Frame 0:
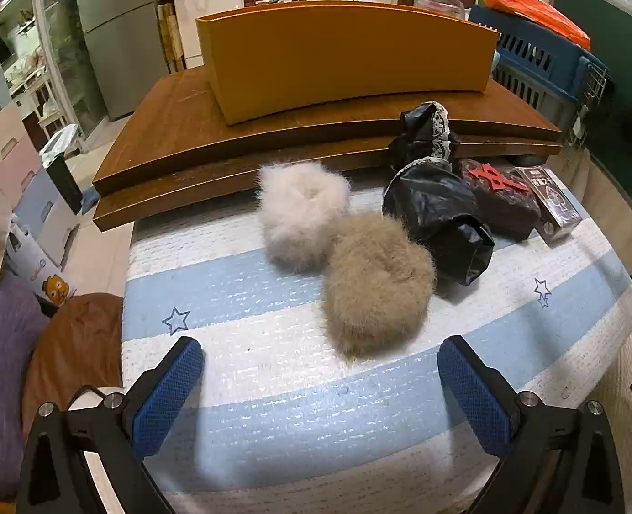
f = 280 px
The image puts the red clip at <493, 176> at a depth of 5.4 inches.
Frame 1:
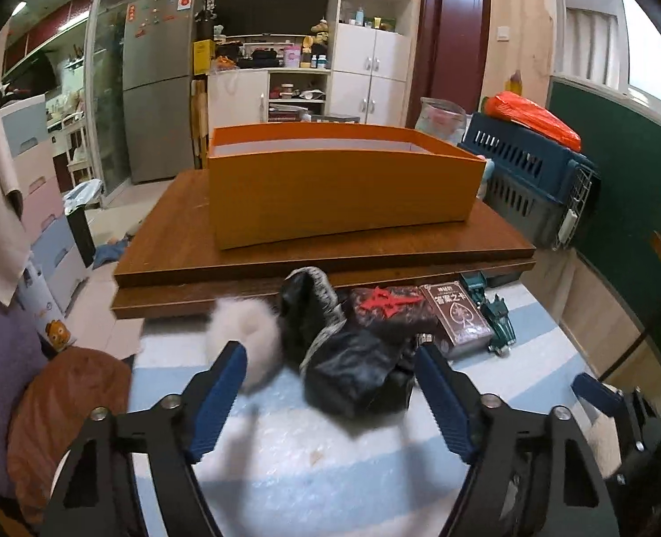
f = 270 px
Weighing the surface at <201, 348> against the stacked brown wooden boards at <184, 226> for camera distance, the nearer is the surface at <201, 348>.
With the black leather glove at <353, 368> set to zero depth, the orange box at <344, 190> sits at 2.6 inches.
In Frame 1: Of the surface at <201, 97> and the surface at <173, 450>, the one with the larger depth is the surface at <201, 97>.
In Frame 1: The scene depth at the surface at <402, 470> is 4.3 inches.
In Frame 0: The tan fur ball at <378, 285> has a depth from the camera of 3.8 inches.
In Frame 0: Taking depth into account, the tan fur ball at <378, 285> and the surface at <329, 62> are 5.2 inches apart.
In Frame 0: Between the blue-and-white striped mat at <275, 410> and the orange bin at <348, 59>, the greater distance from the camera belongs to the orange bin.
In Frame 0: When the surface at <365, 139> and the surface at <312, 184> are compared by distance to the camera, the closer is the surface at <312, 184>.
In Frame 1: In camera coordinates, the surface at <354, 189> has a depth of 7.4 inches.
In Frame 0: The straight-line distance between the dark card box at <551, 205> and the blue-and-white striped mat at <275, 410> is 7.9 inches.
